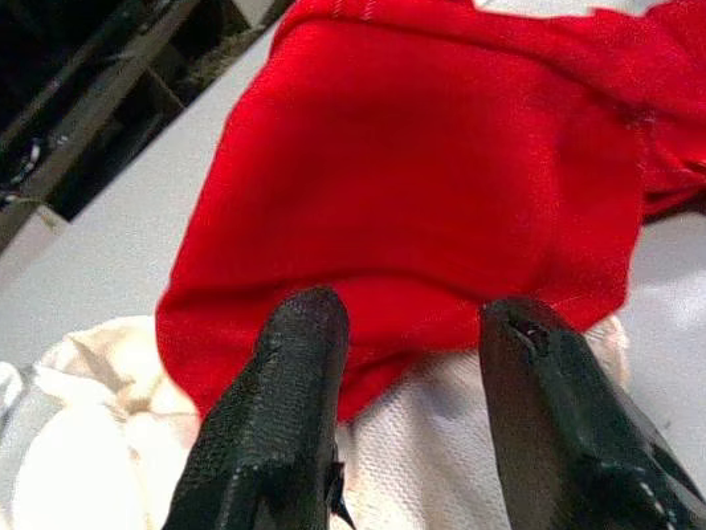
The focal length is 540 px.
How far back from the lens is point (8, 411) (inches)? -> 17.5in
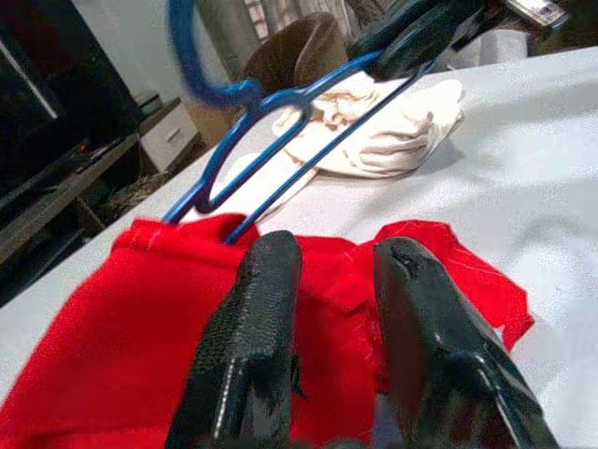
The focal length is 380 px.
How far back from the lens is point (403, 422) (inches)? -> 2.8in
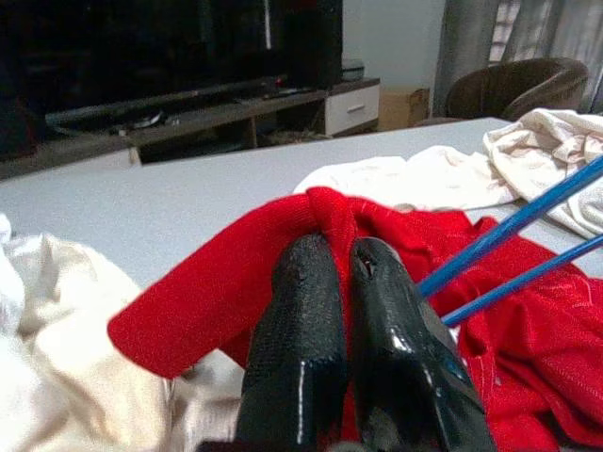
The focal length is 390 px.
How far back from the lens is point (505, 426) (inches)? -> 6.1in
